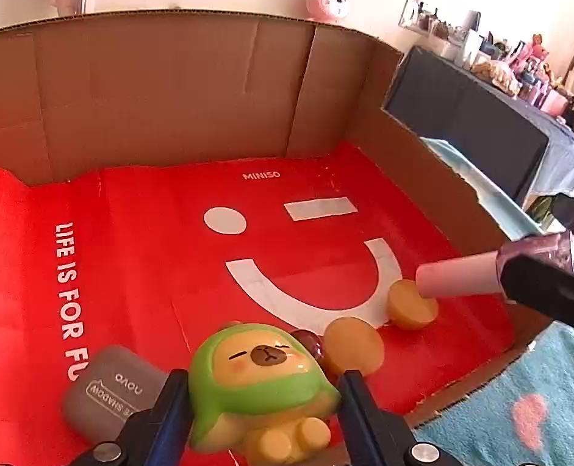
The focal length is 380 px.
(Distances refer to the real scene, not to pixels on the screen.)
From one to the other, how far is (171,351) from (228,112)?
0.20 metres

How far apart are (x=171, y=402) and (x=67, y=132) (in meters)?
0.24

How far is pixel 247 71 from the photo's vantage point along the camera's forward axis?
28.6 centimetres

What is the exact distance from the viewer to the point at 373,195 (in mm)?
341

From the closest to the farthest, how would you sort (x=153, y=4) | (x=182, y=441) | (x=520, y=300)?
(x=182, y=441), (x=520, y=300), (x=153, y=4)

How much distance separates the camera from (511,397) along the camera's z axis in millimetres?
221

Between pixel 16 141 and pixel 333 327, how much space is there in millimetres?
262

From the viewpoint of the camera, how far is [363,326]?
21.2 cm

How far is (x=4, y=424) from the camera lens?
12.2cm

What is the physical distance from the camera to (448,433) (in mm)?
192

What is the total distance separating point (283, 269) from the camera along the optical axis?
0.25 meters

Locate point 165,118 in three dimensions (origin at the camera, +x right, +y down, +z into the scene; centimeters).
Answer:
(-9.5, -9.4, 28.2)

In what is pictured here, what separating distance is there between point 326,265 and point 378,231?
7.2 cm

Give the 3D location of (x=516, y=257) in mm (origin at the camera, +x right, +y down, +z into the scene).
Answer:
(85, 6, 121)

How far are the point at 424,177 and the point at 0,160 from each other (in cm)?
33.9

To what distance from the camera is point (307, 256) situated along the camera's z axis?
272mm

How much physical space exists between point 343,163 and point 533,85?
150.5 cm

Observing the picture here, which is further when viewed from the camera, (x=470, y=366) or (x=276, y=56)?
(x=276, y=56)

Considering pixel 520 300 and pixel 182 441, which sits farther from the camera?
pixel 520 300

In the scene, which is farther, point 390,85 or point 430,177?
point 390,85

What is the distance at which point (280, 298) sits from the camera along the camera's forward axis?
23.3cm

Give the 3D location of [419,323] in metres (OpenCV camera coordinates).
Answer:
(0.087, 0.056, 0.228)

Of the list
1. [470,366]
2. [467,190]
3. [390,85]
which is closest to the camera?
[470,366]
